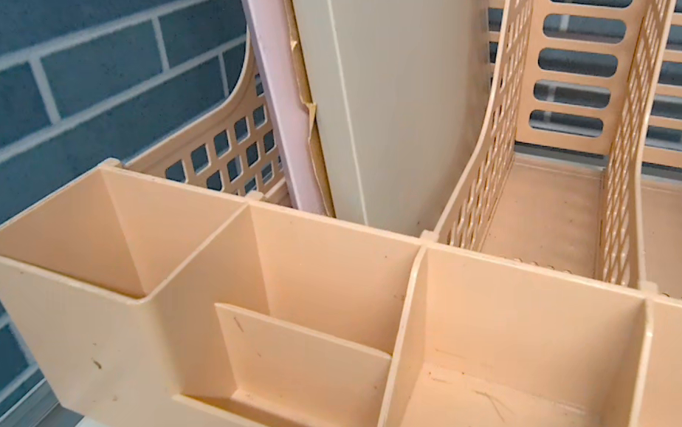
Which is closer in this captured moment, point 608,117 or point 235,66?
point 608,117

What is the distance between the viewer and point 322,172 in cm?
20.7

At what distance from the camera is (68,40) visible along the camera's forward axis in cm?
30.3

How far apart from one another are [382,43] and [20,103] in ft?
0.680

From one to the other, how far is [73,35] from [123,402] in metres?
0.198

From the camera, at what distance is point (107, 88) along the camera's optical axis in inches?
13.10

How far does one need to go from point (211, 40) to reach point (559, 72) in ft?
0.895

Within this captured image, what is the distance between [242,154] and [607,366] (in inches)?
9.38

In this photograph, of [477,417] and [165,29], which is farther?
[165,29]

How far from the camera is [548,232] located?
0.337 meters

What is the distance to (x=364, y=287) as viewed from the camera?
199 mm

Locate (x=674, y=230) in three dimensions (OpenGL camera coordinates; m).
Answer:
(0.240, -0.012, -0.326)

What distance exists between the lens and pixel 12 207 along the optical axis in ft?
0.983

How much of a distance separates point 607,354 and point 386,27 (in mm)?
142

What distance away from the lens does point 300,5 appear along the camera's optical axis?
0.171 meters

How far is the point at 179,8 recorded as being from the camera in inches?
14.48

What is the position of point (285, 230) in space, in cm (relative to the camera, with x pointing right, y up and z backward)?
(-2.1, -0.6, -20.4)

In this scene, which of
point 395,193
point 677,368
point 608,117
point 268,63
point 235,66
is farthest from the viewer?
point 235,66

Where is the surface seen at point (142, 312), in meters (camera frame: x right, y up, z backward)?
(-0.064, -0.030, -0.178)

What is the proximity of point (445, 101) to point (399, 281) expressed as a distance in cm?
13.1

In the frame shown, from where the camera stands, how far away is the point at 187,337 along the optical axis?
7.80 inches

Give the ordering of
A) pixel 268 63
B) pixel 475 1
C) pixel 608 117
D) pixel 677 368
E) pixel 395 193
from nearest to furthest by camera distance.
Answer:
pixel 677 368 < pixel 268 63 < pixel 395 193 < pixel 475 1 < pixel 608 117

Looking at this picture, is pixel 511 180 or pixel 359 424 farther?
pixel 511 180
